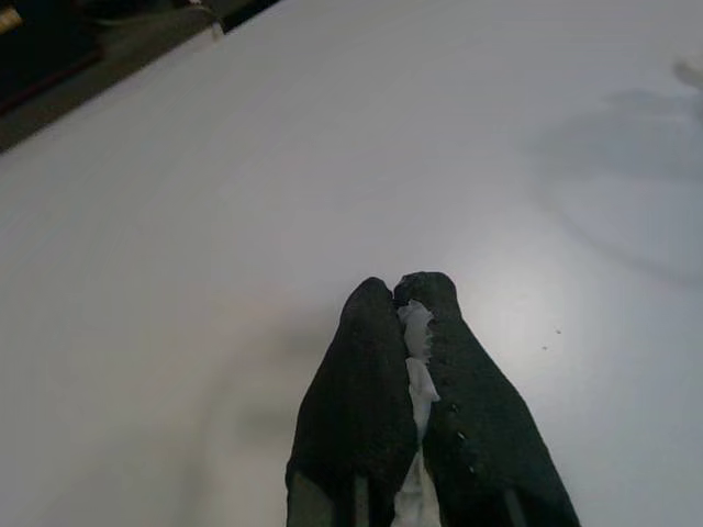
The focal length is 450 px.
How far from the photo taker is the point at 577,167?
242 mm

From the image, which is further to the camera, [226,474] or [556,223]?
[556,223]

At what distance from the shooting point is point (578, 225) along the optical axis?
0.215m

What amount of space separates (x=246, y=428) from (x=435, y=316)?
0.134 meters

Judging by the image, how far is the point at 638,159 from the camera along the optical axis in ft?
0.776

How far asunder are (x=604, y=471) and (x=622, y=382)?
0.034 m

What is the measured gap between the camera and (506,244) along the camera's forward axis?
21.7 cm

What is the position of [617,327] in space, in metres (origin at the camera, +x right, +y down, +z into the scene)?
(0.105, 0.027, 0.177)

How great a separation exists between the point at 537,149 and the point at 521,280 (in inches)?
3.85

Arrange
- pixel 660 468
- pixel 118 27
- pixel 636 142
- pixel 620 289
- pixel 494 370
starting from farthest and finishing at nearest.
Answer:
pixel 118 27
pixel 636 142
pixel 620 289
pixel 660 468
pixel 494 370

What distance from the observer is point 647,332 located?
0.173m

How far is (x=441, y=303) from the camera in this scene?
8.3 cm

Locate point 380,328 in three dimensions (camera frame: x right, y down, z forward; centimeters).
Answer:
(0.4, 1.1, 7.4)

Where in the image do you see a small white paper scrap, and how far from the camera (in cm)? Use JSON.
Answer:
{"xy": [415, 362], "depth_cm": 6.8}

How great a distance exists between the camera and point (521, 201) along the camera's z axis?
234 millimetres

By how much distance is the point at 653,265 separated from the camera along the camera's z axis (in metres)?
0.193

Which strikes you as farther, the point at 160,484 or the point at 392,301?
the point at 160,484
